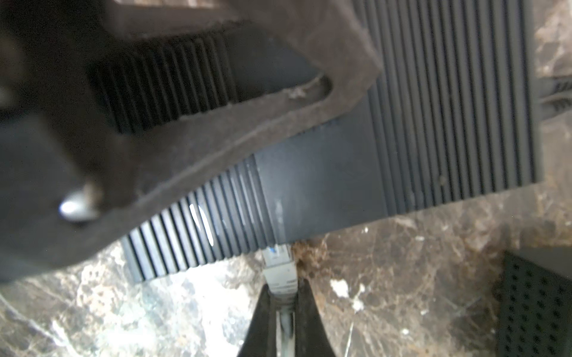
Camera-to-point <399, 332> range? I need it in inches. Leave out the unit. 4.0
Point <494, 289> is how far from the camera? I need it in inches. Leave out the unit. 3.9
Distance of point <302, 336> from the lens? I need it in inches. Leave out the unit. 2.5
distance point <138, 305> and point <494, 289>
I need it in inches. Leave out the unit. 7.0
